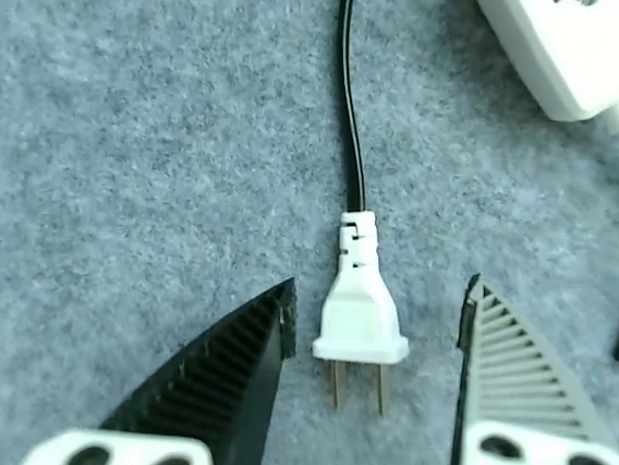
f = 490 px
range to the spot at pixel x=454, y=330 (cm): 13.3
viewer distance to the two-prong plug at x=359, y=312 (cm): 12.5
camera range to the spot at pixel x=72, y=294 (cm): 14.7
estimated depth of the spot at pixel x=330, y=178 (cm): 13.3
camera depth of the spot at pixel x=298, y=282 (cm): 13.8
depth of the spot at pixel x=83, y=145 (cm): 14.1
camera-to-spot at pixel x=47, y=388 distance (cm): 15.2
